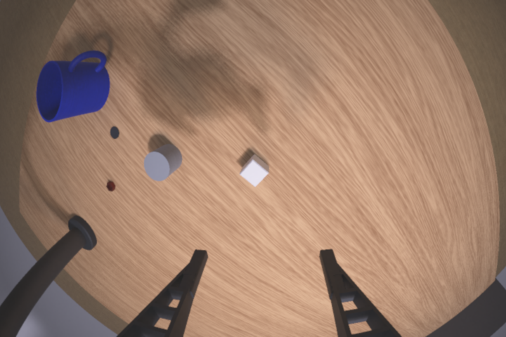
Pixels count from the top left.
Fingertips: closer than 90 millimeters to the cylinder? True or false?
false
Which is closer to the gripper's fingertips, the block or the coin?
block
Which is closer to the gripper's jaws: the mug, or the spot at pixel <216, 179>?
spot at pixel <216, 179>
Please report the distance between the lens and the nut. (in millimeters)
305
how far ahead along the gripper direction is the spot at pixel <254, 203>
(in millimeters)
162
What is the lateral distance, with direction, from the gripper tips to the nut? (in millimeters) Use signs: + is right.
-287
